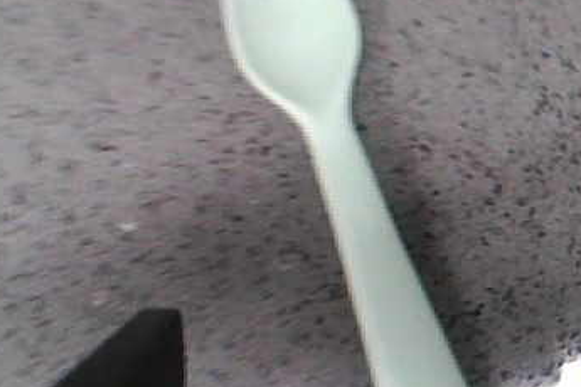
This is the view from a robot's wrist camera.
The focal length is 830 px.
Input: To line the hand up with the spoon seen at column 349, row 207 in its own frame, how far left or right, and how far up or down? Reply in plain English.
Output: The alignment correction needed for the spoon seen at column 349, row 207 in the gripper frame is 1 cm to the left and 2 cm down.
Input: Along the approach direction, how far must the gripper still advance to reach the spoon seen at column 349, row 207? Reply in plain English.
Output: Moving straight along its axis, the tool tip reaches the level of the spoon seen at column 349, row 207 after 9 cm.
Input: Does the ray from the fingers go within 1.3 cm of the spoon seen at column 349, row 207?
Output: no
